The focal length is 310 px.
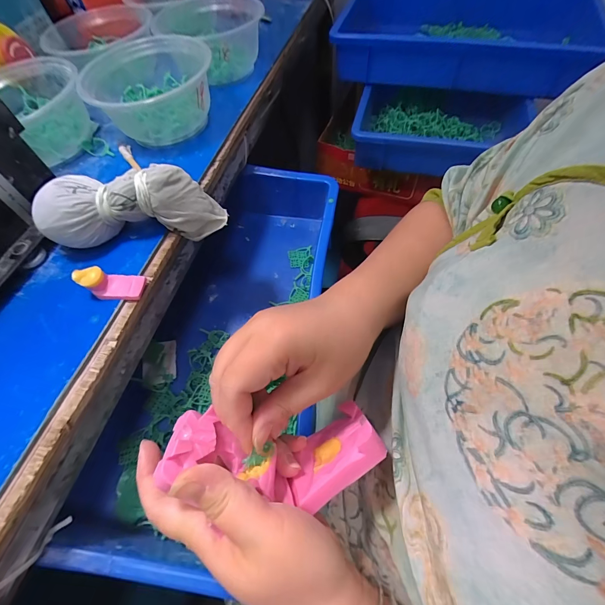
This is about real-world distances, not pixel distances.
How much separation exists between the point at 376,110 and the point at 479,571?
2.375 ft

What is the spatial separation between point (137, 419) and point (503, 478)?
32.8 centimetres

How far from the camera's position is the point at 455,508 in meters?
0.141

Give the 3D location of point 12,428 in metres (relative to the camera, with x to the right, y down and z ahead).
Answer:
(-0.189, 0.082, 0.205)

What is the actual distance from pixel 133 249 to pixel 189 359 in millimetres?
147

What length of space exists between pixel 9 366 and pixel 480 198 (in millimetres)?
372

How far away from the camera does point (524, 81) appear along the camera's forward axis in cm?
53.8

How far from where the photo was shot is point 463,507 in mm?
139

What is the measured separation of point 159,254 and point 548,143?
295 mm

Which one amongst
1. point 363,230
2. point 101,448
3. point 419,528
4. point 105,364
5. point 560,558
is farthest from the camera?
point 363,230

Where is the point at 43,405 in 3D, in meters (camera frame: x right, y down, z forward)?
(-0.175, 0.070, 0.212)

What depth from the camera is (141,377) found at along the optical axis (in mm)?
353

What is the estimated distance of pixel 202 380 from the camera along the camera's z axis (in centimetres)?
35.0

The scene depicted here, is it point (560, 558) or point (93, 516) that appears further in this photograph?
point (93, 516)

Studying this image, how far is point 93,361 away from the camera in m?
0.230

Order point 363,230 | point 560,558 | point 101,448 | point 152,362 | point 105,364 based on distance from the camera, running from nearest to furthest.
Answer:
point 560,558 → point 105,364 → point 101,448 → point 152,362 → point 363,230

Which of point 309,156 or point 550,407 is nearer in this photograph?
point 550,407

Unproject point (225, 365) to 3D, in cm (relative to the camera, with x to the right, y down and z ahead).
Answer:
(-4.3, 3.5, 17.6)

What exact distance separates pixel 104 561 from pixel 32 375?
0.471ft

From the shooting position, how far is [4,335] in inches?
9.51

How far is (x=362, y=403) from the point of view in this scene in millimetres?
256

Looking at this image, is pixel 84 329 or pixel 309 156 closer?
pixel 84 329

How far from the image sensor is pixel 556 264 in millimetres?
152
